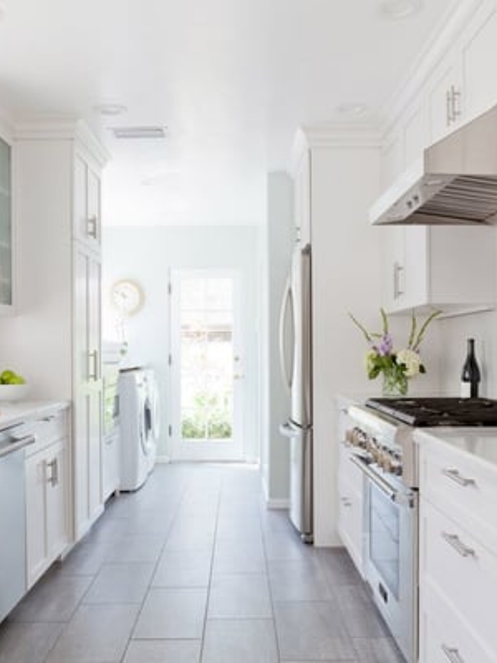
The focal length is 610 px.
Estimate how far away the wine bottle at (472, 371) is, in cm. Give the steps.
Edge pixels: (471, 337), (470, 398)
Physical size ≈ 28.6 cm
Size in the image = √((471 − 470)² + (398 − 337)²) = 61 px
Distance from the camera = focal length × physical size ÷ size in the image = 610 × 28.6 ÷ 61 = 286.0 cm
